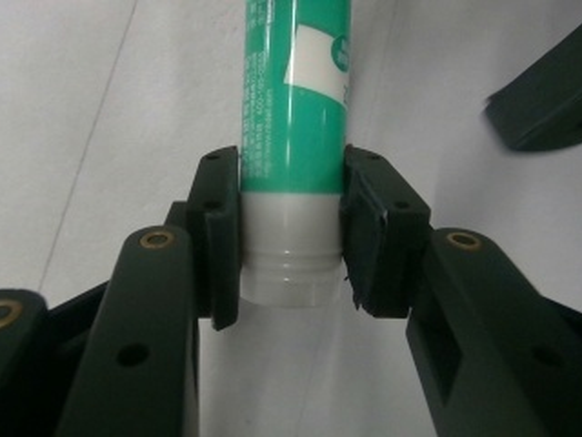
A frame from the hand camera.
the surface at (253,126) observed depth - 8.0 cm.
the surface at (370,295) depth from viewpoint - 7.7 cm.
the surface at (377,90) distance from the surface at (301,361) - 9.9 cm.
